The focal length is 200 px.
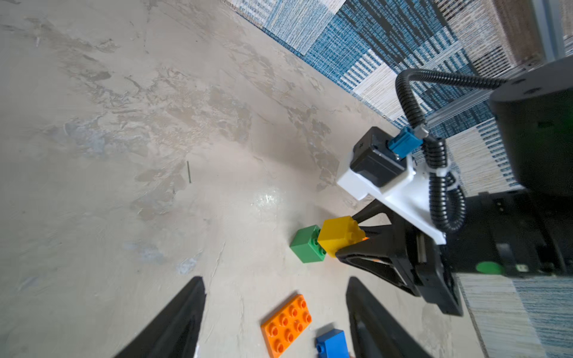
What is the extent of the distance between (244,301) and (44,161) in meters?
0.220

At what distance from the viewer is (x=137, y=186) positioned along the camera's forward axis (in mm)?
203

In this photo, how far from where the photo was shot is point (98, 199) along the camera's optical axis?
0.182 metres

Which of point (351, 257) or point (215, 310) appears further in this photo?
point (351, 257)

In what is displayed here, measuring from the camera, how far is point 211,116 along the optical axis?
11.26 inches

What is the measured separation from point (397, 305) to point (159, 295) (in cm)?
39.6

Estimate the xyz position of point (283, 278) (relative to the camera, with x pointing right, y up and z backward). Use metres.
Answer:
(0.008, -0.125, -0.256)

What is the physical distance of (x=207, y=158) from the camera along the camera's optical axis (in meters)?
0.259

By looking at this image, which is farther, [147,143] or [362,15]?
[362,15]

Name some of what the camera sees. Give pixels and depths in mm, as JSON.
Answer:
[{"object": "yellow brick", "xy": [338, 235], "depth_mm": 229}]

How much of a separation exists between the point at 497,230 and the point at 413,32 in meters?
0.552

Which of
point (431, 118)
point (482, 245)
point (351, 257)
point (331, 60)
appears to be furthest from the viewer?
point (431, 118)

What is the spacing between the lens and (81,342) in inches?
5.73

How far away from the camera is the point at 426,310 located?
1.369 ft

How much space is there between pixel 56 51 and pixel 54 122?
82 mm

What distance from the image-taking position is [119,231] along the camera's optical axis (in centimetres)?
18.2

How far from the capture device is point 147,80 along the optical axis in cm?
25.2

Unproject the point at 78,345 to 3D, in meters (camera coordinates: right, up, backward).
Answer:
(-0.143, -0.116, -0.144)
